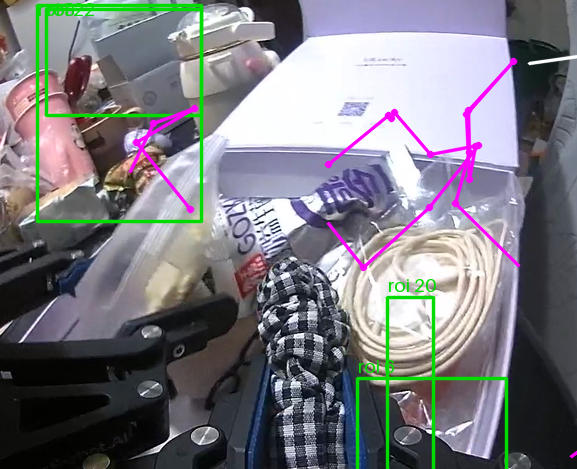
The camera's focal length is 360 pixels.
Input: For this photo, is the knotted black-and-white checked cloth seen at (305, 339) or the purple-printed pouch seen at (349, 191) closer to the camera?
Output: the knotted black-and-white checked cloth
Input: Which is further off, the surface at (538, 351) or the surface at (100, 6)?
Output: the surface at (100, 6)
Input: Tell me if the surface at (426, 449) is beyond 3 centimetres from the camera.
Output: yes
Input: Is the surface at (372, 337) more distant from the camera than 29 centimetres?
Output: no
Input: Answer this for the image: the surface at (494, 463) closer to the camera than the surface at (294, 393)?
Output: yes
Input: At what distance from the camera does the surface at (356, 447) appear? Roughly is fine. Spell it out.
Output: seven centimetres
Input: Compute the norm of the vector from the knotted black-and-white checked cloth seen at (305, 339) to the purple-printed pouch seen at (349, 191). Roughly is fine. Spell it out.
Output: eight centimetres
